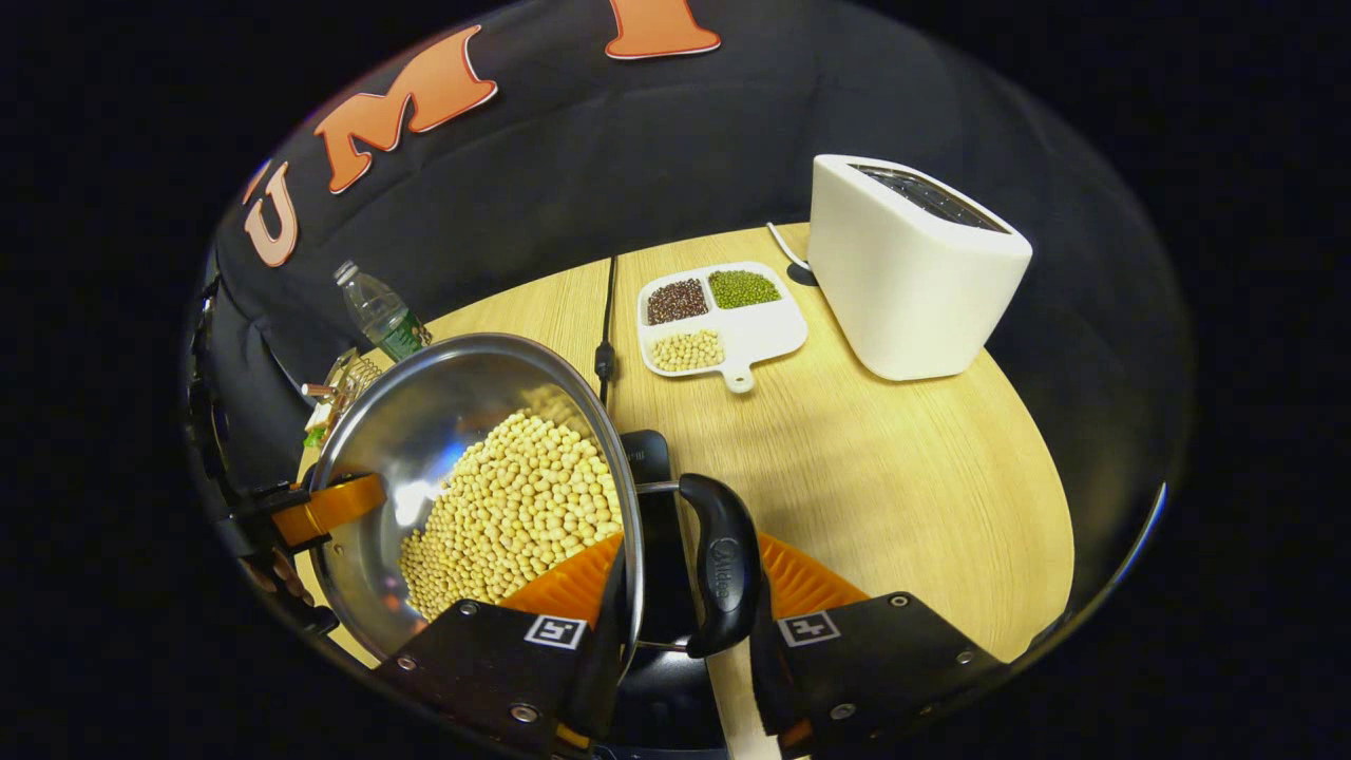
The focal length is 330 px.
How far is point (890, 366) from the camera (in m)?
0.21
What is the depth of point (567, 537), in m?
0.16
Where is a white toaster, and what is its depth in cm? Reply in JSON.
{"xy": [916, 257], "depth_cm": 14.3}
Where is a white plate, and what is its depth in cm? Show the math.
Position in the image: (762, 330)
Edge pixels: (639, 345), (801, 315)
Span in the image = sqrt((801 - 639)^2 + (345 - 315)^2) = 165 px
Physical span ≈ 15.1 cm
Depth = focal length * physical span / span in the image = 330 * 15.1 / 165 = 30.2 cm
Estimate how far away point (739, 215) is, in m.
0.45
